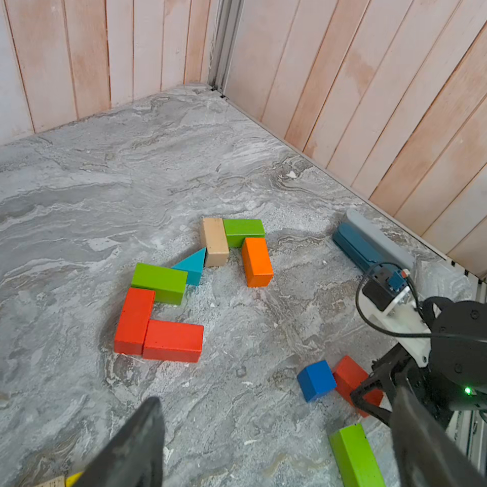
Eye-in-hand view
Q1. Given the wrist camera frame, should the end effector be moved up or down to point directly at the green block near [362, 477]?
A1. Down.

Q2. How far the fingers are from the orange block near [257, 265]?
A2. Approx. 14.6 inches.

Q3. For alignment with the teal block near [193, 263], what lateral step should the arm take?
A3. Left: 4.2 inches.

Q4. Does the green block near [362, 477] appear on the left or right relative to the tool tip?
A4. Right.

Q5. Lateral shift needed to align the end effector with the orange brick near [173, 339]?
A5. Left: 4.4 inches.

